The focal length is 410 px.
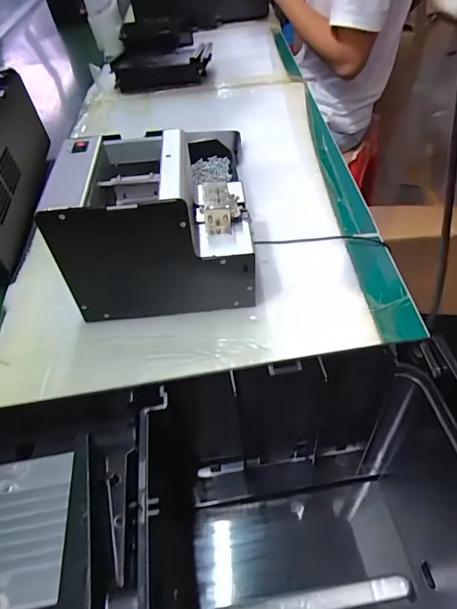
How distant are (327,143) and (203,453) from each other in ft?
1.755

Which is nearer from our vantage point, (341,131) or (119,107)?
(119,107)

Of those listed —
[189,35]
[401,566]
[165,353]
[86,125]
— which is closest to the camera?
[401,566]

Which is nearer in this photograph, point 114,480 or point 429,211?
point 114,480

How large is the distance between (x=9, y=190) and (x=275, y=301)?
368mm

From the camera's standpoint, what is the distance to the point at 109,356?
1.335 ft

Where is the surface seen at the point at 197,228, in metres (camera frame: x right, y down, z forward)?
(-0.031, -0.076, 0.413)

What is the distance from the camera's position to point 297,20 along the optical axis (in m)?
1.006

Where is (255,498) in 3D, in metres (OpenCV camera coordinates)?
(0.019, 0.140, 0.299)

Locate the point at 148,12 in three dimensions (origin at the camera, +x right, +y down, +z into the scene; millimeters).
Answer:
(-214, -780, 1106)

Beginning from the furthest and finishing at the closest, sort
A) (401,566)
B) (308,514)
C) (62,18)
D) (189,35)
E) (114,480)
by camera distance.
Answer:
1. (62,18)
2. (189,35)
3. (308,514)
4. (401,566)
5. (114,480)

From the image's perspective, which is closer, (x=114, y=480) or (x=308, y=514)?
(x=114, y=480)

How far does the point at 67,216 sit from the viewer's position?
0.336m

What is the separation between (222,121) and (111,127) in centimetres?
22.4

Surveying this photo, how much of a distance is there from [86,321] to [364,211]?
376 mm

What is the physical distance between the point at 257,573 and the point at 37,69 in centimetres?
258.0

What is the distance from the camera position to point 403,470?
28.9cm

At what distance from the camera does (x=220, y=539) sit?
285 millimetres

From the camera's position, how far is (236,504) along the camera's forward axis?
0.297 metres

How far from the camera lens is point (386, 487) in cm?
28.8

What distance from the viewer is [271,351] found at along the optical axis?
0.401m

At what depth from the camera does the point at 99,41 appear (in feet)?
3.301

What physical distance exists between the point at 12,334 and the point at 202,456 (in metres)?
0.256
